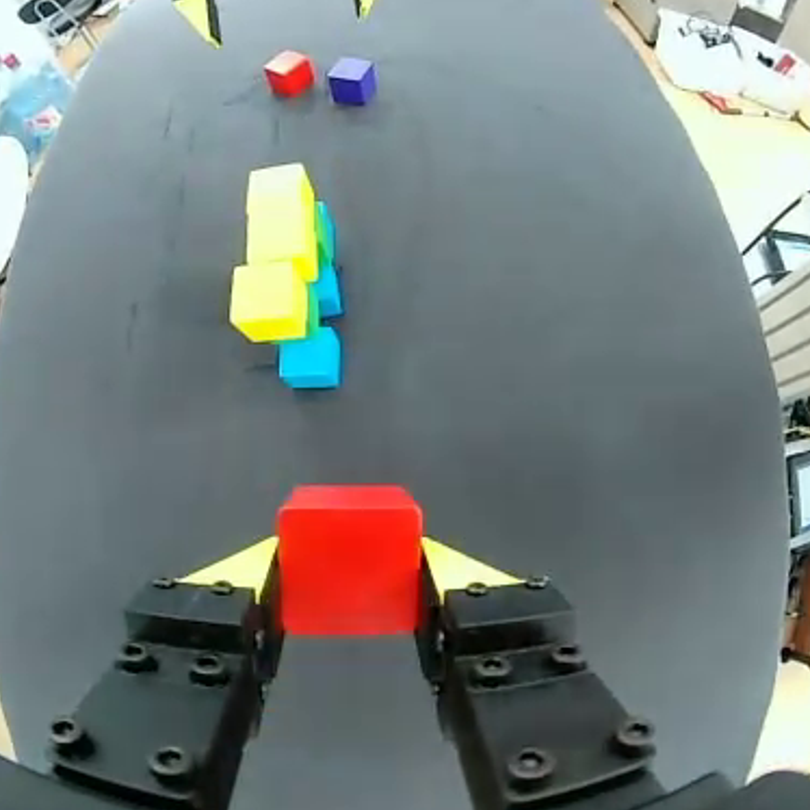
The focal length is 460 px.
With respect to the yellow cube near (267, 291), where is the purple cube near (354, 74) in depth from the camera: farther or closer?

farther

Against the red cube near (349, 536), is the bright blue cube near (310, 362) nearer to or farther from the camera? Reply closer or farther.

farther

To head to the yellow cube near (267, 291), should the purple cube near (354, 74) move down or up in the image?

down

Say whether the red cube near (349, 536) appears up or down from the yellow cube near (267, 291) in the image.

down

Looking at the gripper camera image, is the yellow cube near (267, 291) wider than 1.6 cm?

yes

